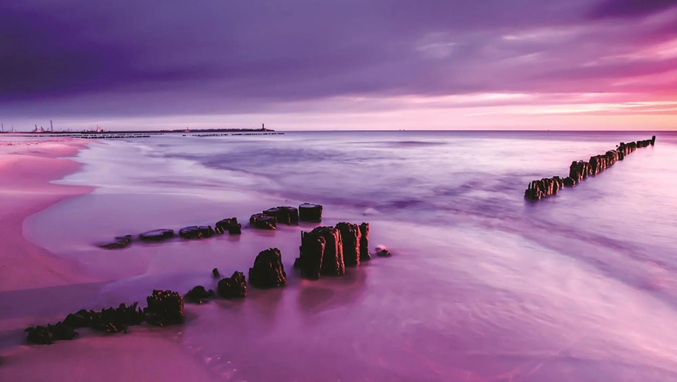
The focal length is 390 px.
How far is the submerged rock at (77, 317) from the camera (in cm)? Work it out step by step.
Endpoints: (62, 321), (93, 317)
True size ≈ 33.3 cm
Size in pixels = √((93 − 62)² + (321 − 317)²) = 31 px
Depth = focal length × true size ÷ size in pixels = 390 × 33.3 ÷ 31 = 418.9 cm
